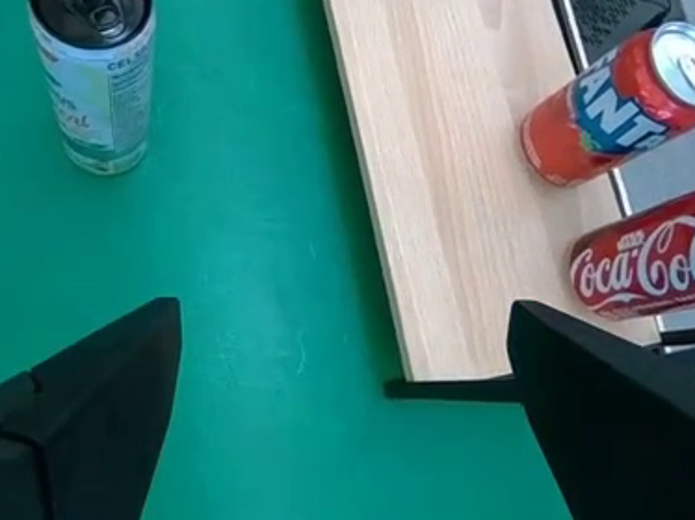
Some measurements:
The side of the gripper that the Coke near (694, 255) is on is the right.
The TCP must translate sideways to align with the Fanta near (614, 103), by one hundred seventy-eight millimetres to the right.
Along the gripper's pointing direction, the Coke near (694, 255) lies ahead of the fingertips by one hundred ninety-nine millimetres.
For the fingertips to be even with the Fanta near (614, 103), the arm must advance two hundred fifty-six millimetres.
